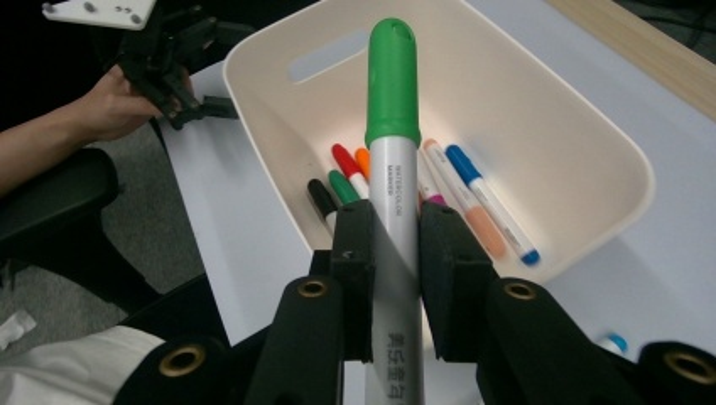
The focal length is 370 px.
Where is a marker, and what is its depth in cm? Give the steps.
Location: (470, 176)
Edges: (448, 146), (534, 261)
Size in pixels = √((534 − 448)² + (261 − 146)²) = 144 px
Physical size ≈ 13.1 cm
Depth = focal length × physical size / size in pixels = 370 × 13.1 / 144 = 33.7 cm
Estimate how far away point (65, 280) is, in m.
1.158
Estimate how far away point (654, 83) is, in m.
0.383
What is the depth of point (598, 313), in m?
0.294
